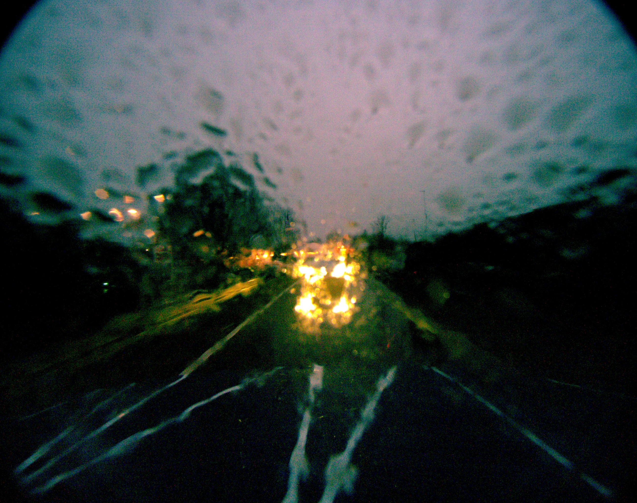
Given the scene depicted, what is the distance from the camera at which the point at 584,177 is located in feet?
130

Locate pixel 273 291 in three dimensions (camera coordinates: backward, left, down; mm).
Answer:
(-9999, 2088, 1693)

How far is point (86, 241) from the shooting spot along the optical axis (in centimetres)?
344

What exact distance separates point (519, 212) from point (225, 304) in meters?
16.4

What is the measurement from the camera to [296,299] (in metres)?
8.12

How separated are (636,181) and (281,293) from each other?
192 feet

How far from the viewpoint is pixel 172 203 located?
9.25 m

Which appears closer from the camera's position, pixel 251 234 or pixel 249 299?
pixel 249 299

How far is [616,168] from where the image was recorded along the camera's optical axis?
116 ft

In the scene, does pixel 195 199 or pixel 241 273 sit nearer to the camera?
pixel 195 199

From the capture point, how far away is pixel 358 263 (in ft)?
185

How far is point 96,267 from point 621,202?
16.2 m

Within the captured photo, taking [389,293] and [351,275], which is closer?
[389,293]

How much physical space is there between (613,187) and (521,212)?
42.1 meters

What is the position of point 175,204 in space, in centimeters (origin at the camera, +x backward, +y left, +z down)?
(-875, 564, -194)

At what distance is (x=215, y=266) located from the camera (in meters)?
11.8

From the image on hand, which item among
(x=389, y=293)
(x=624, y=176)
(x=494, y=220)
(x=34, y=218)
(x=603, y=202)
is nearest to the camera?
(x=34, y=218)

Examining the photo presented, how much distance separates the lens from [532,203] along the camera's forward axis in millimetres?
12071

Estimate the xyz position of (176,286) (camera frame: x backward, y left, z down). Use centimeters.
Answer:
(-2649, 1695, 385)

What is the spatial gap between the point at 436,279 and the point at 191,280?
89.0 feet

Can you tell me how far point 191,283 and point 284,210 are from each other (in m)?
14.3

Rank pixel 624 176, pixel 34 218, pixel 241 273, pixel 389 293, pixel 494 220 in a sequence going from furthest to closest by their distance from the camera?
pixel 624 176 > pixel 241 273 > pixel 494 220 > pixel 389 293 > pixel 34 218

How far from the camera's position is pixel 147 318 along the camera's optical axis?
318cm
